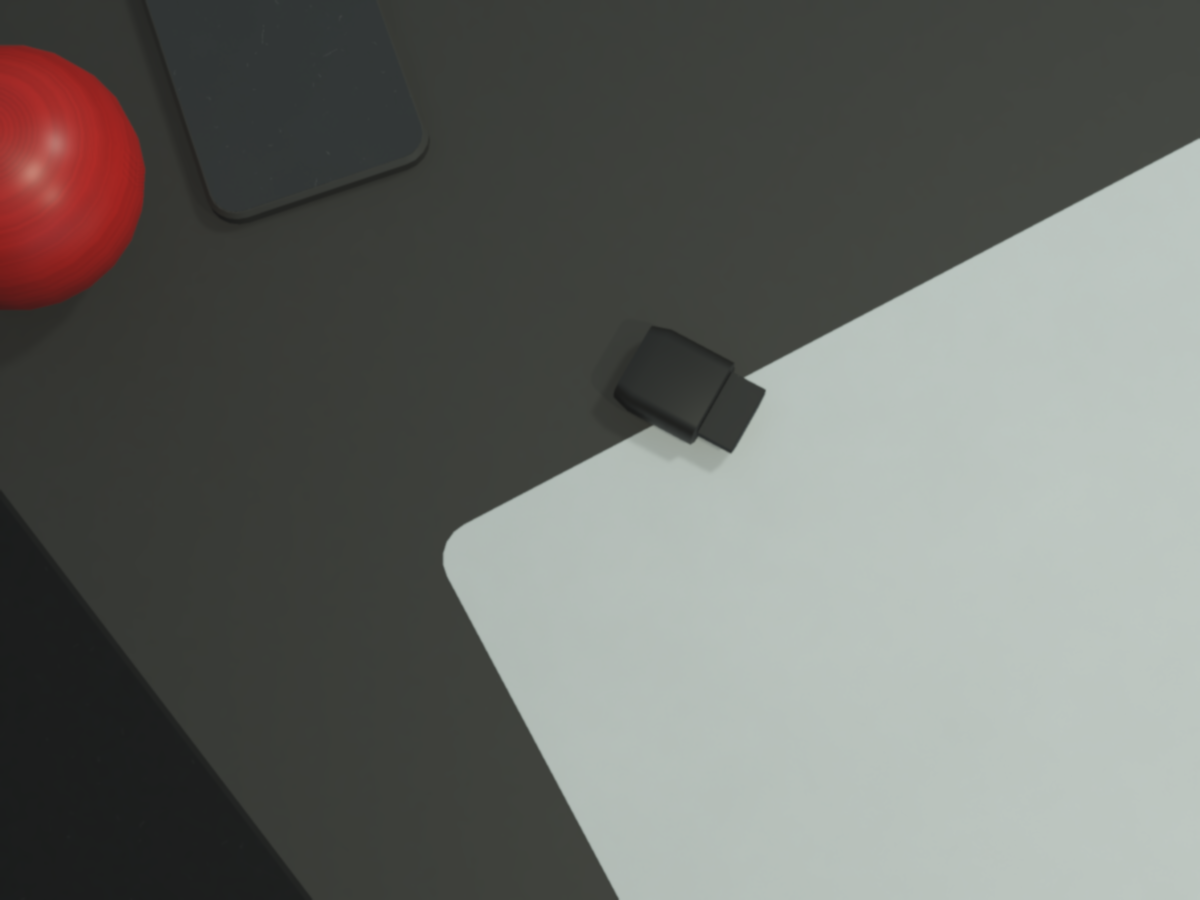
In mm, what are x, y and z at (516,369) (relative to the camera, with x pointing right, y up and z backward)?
(-27, 26, -770)

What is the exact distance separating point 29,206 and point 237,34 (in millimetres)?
116

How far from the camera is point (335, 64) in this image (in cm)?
79.0

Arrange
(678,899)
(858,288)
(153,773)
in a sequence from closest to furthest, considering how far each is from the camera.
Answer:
1. (678,899)
2. (858,288)
3. (153,773)

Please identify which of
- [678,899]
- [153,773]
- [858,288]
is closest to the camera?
[678,899]

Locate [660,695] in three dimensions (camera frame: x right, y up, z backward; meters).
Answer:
(0.019, -0.077, -0.742)

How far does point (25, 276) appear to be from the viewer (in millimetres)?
725

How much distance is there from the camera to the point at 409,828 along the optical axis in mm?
733

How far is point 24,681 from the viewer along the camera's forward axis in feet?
4.629

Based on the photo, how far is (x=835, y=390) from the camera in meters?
0.766

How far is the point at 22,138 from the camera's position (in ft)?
2.336

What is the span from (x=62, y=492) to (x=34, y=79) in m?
0.134

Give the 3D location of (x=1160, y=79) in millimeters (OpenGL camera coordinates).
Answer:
(189, 125, -793)

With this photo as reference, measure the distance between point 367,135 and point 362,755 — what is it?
0.206 metres

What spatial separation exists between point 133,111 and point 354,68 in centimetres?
7.7

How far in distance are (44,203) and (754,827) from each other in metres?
0.290

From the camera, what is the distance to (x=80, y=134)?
0.720 metres

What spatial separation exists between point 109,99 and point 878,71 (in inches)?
10.05

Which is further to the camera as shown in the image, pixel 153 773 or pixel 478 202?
pixel 153 773

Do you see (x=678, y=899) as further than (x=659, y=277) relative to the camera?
No

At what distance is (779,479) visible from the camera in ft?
2.491

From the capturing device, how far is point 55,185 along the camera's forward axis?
714 mm
